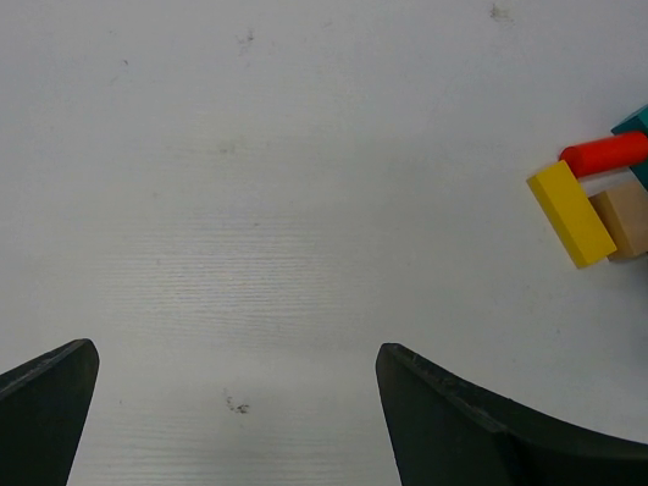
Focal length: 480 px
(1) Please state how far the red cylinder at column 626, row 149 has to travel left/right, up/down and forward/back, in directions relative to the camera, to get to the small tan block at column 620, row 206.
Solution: Left: 0.8cm; down: 4.1cm; back: 0.5cm
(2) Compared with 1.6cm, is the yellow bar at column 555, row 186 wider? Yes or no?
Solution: Yes
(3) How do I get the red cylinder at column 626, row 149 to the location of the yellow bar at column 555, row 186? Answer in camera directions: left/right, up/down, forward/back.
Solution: Left: 4.5cm; down: 2.4cm; forward: 0.7cm
